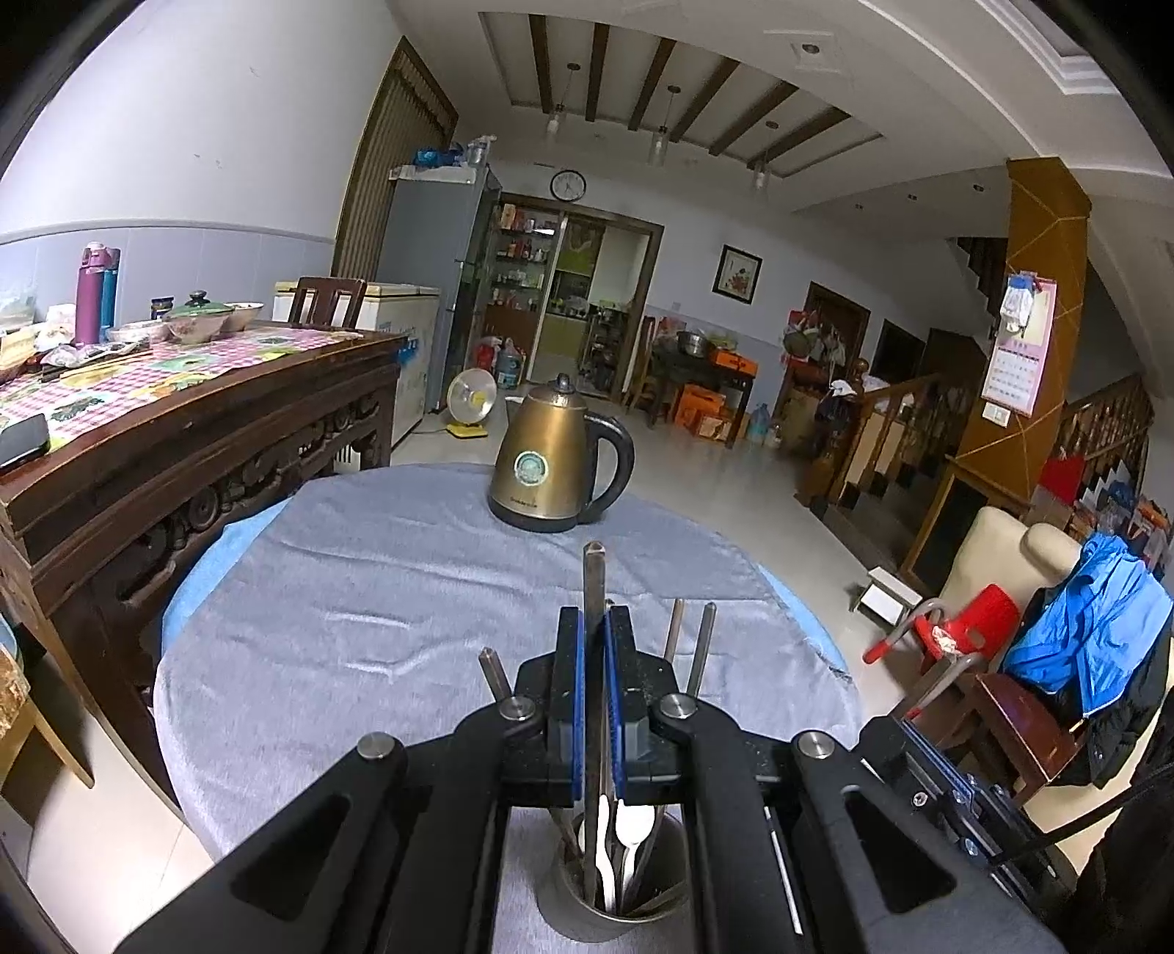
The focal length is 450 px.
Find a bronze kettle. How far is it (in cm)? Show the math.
Position in the image: (548, 459)
Edges: (503, 520), (600, 415)
Apparent span = sqrt((600 - 503)**2 + (520 - 415)**2) = 143 px
Real span ~ 21.4 cm
Distance = focal length * real span / apparent span = 450 * 21.4 / 143 = 67.3 cm
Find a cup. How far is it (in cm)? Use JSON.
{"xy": [670, 875], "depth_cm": 19.1}
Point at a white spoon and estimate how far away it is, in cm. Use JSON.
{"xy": [633, 820], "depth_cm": 19.8}
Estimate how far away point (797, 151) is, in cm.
245.7
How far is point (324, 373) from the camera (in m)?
0.634
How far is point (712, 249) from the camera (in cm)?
407.8
